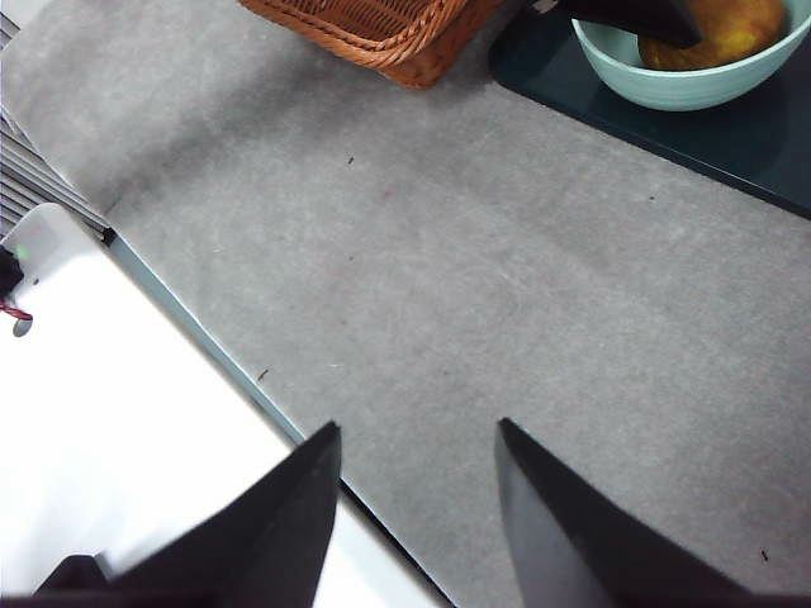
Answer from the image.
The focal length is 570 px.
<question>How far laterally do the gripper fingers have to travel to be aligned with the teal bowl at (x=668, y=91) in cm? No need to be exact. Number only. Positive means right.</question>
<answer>+12</answer>
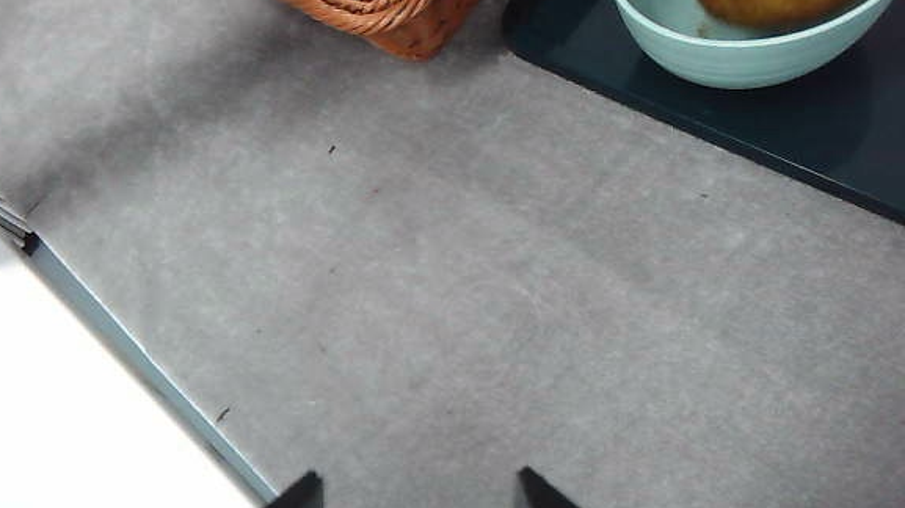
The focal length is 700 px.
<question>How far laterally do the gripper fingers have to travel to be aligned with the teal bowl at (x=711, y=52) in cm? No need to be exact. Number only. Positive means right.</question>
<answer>+12</answer>
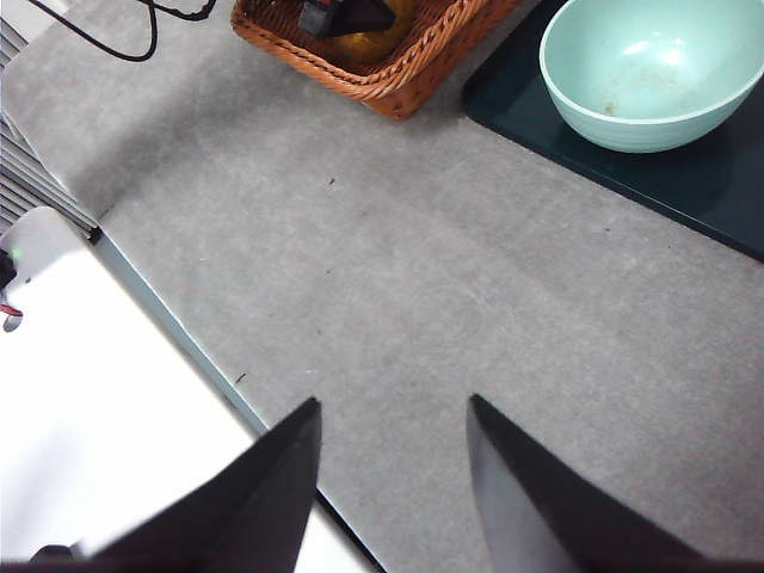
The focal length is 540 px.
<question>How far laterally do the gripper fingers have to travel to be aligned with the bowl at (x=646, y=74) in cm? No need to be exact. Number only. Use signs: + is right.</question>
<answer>+17</answer>
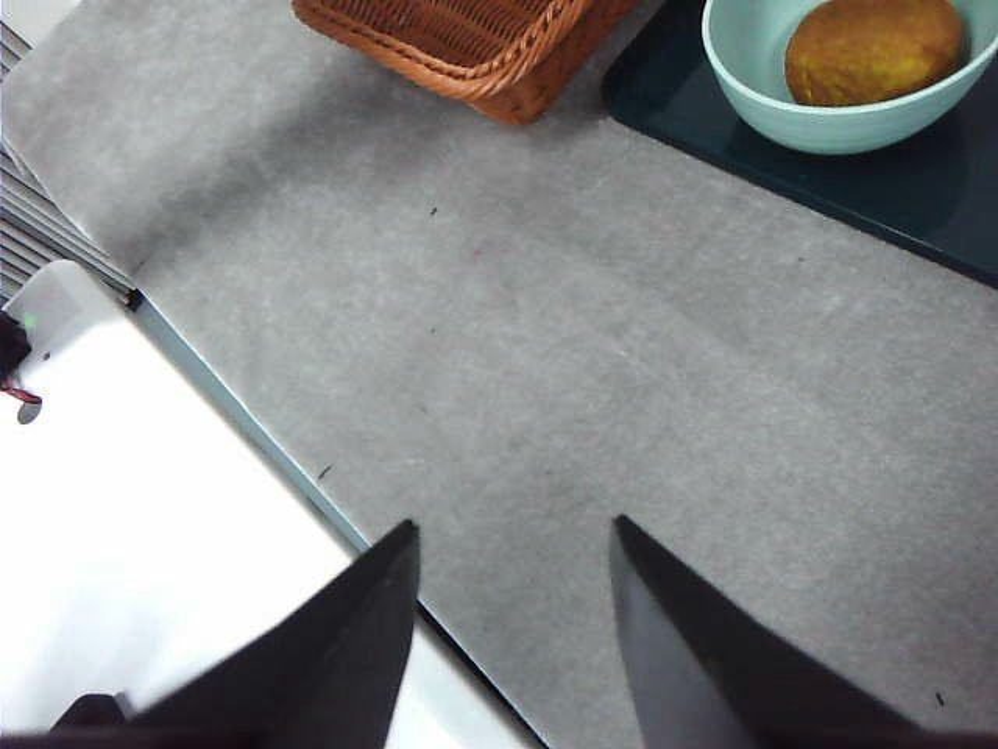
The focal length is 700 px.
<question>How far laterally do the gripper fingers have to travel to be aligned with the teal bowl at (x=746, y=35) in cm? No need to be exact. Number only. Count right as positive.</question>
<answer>+11</answer>
